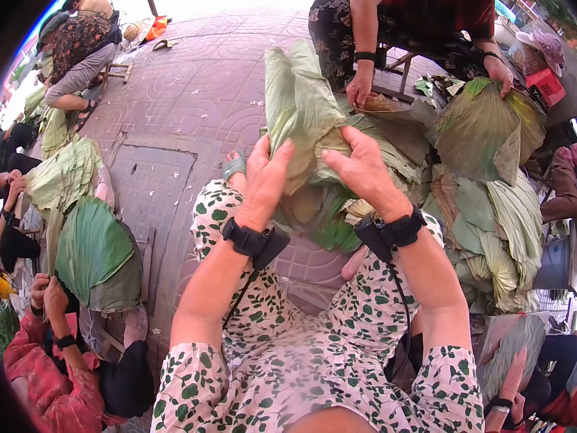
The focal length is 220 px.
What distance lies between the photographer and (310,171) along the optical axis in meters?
0.320

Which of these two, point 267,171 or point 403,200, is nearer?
point 403,200

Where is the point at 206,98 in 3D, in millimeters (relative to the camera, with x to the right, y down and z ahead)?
(-386, -540, 866)

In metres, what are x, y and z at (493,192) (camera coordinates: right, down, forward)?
(0.666, -0.092, 0.494)

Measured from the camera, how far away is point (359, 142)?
0.827ft

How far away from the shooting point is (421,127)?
617 millimetres

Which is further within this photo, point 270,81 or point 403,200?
point 270,81

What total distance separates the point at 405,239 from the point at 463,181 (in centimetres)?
60.0

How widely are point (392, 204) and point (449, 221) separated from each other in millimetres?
586

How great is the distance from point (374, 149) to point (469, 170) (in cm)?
44.6

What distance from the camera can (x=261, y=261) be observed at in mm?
330

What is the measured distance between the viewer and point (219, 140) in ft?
2.604

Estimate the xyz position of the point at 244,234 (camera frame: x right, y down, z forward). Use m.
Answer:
(-0.057, 0.023, 0.282)

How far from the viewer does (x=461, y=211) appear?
23.19 inches

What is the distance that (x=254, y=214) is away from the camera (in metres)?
0.284

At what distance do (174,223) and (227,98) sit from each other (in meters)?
0.571

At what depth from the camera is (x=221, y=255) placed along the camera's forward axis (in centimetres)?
28.3

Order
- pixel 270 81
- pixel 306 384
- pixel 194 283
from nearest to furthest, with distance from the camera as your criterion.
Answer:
1. pixel 306 384
2. pixel 194 283
3. pixel 270 81

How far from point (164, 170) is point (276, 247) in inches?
27.52

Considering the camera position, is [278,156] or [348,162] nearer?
[348,162]

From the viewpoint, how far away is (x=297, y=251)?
705 mm

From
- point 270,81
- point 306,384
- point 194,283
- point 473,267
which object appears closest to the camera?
point 306,384

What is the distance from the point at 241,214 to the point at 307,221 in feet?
0.330
